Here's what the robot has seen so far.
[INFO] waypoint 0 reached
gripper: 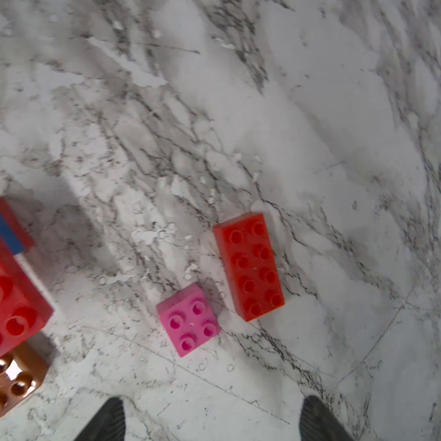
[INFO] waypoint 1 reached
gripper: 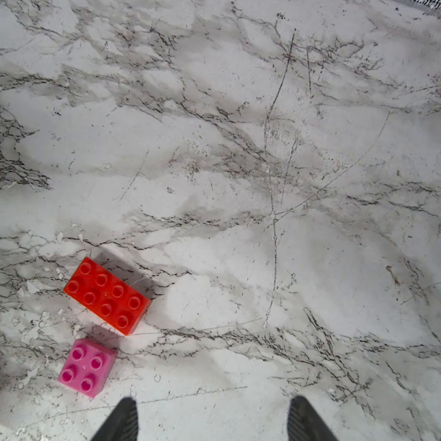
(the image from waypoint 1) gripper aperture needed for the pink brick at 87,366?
Roughly 1.4 inches.
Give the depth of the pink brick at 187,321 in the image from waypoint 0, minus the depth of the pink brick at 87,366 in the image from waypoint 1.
-1.6 inches.
